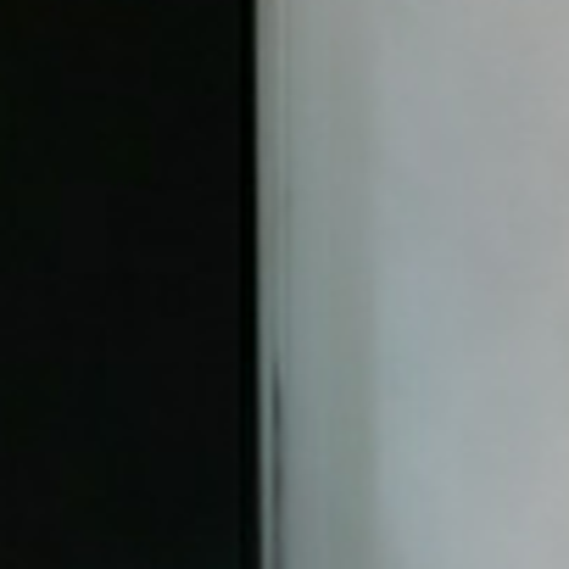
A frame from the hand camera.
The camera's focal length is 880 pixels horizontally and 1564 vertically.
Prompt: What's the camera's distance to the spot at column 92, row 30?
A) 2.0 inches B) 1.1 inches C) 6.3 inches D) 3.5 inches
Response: C)

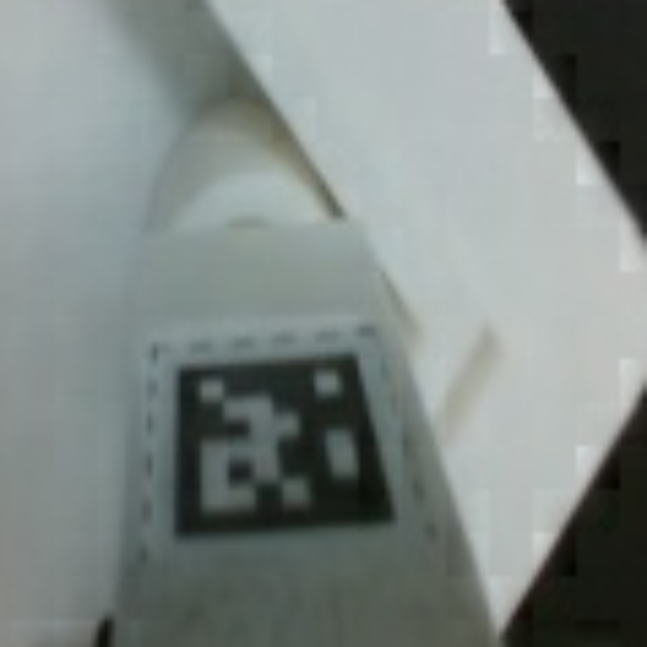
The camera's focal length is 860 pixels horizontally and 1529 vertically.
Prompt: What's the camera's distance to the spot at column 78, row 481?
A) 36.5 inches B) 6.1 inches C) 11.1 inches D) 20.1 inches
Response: B)

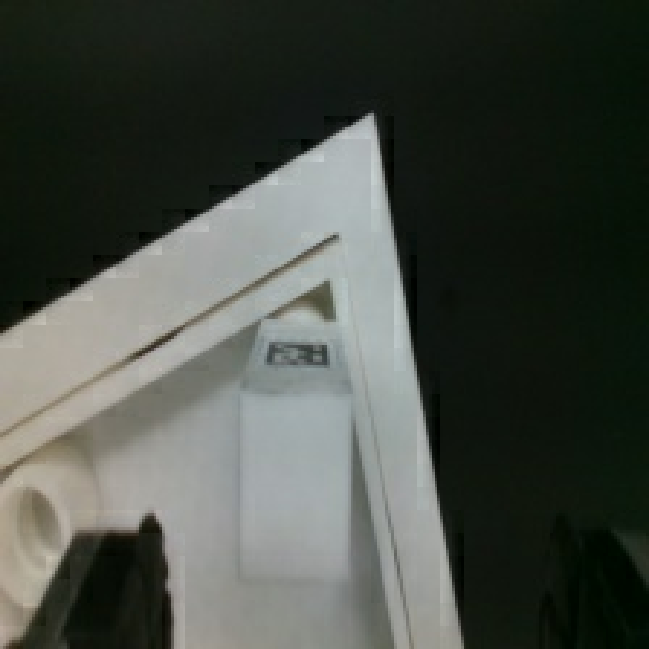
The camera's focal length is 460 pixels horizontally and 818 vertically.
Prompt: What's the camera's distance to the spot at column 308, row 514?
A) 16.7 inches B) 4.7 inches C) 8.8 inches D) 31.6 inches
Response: B)

